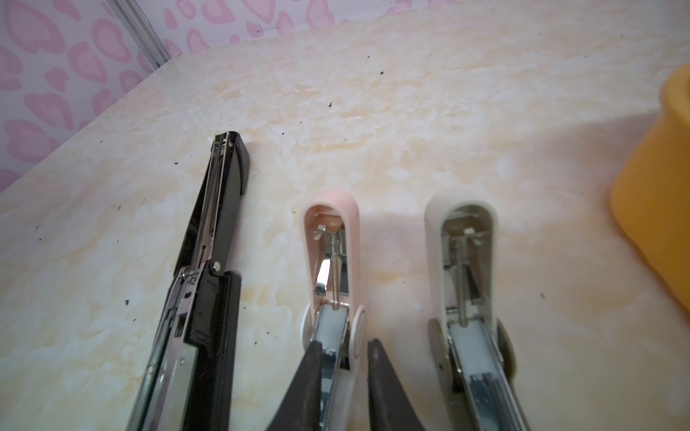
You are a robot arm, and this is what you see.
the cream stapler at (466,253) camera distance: 8.9 cm
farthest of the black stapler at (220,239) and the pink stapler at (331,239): the black stapler
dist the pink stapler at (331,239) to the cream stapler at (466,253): 5.1 cm
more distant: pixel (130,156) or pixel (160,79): pixel (160,79)
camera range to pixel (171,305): 13.4 cm
